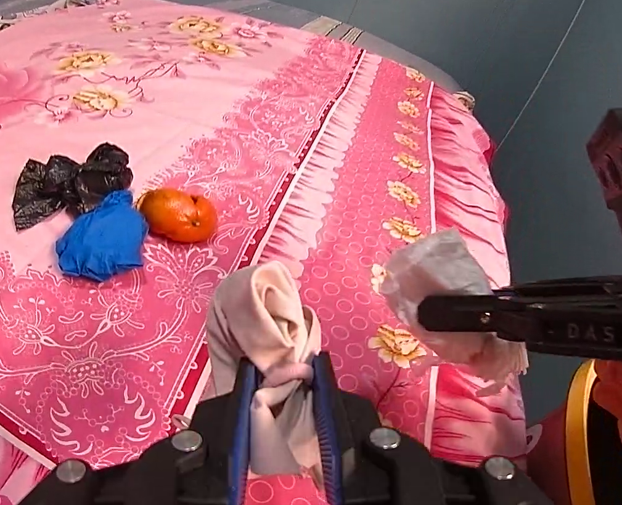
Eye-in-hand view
Question: How far into the scene is the crumpled pale pink cloth wad, counting from the camera, in centimetres? Digits only.
Answer: 11.4

Question: Give me the depth of pixel <185, 503>. Measure in centimetres. Digits only.
Answer: 5.9

Question: Please identify which of pixel <357, 54> and the pink floral bedspread located at <158, 90> is nearest the camera.
Answer: pink floral bedspread located at <158, 90>

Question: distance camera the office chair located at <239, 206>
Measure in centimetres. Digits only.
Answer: Not in frame.

